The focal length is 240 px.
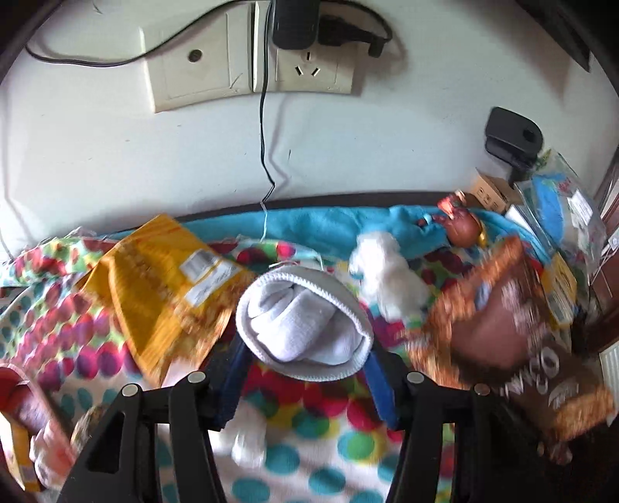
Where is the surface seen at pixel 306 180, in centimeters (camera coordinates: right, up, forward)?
(0.2, 9.3, 24.6)

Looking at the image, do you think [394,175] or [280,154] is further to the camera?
[394,175]

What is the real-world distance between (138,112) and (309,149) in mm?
169

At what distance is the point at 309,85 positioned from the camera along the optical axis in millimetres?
155

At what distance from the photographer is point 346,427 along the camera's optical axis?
130mm

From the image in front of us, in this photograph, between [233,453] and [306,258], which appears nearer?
[233,453]

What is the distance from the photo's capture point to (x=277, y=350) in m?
0.087

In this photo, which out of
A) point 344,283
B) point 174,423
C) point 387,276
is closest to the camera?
point 174,423

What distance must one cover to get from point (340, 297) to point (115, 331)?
0.190 meters

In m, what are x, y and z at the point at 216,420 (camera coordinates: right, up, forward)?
(-0.028, -0.049, 0.061)

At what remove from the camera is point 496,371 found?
0.242 ft

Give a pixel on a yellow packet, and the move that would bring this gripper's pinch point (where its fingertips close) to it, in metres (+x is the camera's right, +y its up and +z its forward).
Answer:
(166, 286), offset (-0.101, 0.020, 0.022)

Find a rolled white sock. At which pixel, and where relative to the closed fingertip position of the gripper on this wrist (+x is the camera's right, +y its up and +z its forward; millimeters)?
[305,325], offset (0, 13, -43)

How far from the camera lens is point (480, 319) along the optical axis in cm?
8.2

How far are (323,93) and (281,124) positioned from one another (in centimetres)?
4.8

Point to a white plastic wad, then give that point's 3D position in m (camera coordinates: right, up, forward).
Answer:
(390, 271), at (0.062, -0.004, 0.164)

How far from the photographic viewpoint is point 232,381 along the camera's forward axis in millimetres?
77

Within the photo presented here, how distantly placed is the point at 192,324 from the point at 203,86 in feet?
0.589

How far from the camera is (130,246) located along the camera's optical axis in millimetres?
147

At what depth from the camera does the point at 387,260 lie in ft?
0.551

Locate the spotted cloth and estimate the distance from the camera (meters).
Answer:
(310, 437), 0.126 meters
